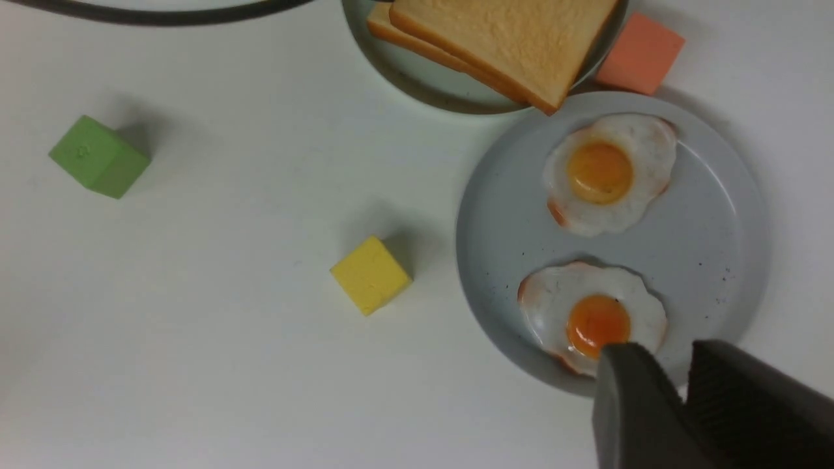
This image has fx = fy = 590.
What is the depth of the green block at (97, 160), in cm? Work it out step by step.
Real size ≈ 3.6 cm
Edge pixels: (79, 182), (118, 135)
Size in the image = √((118 - 79)² + (182 - 135)²) = 61 px
Depth = focal length × real size / size in the image = 590 × 3.6 / 61 = 34.8 cm
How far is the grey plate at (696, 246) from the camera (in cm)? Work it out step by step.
Real size ≈ 19.0 cm
Edge pixels: (457, 258), (768, 224)
Size in the image = √((768 - 457)² + (258 - 224)²) = 313 px
Depth = focal length × real size / size in the image = 590 × 19.0 / 313 = 35.8 cm
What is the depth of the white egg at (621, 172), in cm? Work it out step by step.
Real size ≈ 7.9 cm
Edge pixels: (544, 183), (672, 166)
Size in the image = √((672 - 544)² + (183 - 166)²) = 129 px
Depth = focal length × real size / size in the image = 590 × 7.9 / 129 = 36.1 cm
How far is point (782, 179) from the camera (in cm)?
38.0
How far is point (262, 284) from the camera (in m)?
0.387
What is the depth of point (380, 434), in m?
0.372
